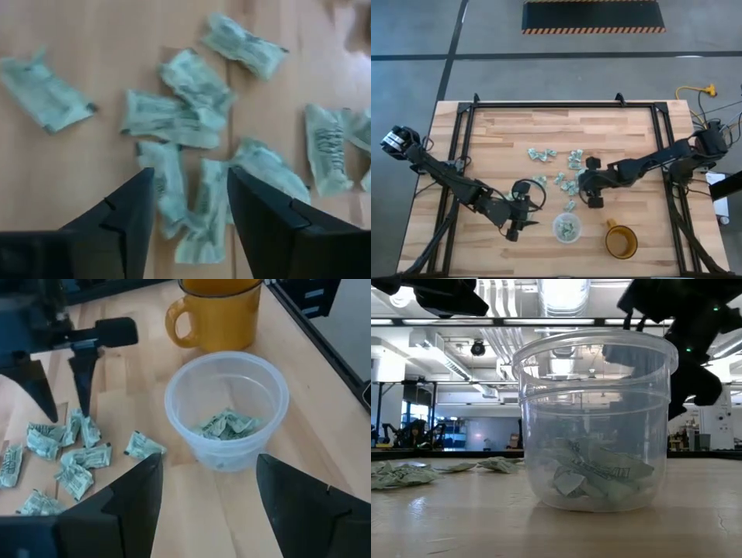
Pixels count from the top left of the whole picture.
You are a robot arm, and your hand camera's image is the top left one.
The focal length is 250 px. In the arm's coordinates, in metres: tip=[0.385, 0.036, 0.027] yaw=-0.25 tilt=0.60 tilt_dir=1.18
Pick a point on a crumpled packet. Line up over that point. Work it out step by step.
Crumpled packet: at (168, 186)
Spot straight below the gripper: (186, 184)
Offset right in the picture ≈ -0.010 m
Offset up in the picture ≈ -0.001 m
Picture right, in the arm's axes = (cos(yaw), sin(yaw)) = (cos(-0.25), sin(-0.25)) = (0.969, -0.247)
Picture up, in the arm's axes = (-sin(yaw), cos(yaw)) = (0.247, 0.969)
Move = offset right × picture right + offset up × picture up = -0.010 × (0.969, -0.247) + (-0.001) × (0.247, 0.969) = (-0.010, 0.002) m
New position = tip + move = (0.385, 0.036) + (-0.010, 0.002) = (0.375, 0.038) m
Length of the move = √((-0.010)² + 0.002²) = 0.010 m
Lined up before moving (within 0.02 m)? 0.010 < 0.02, so yes
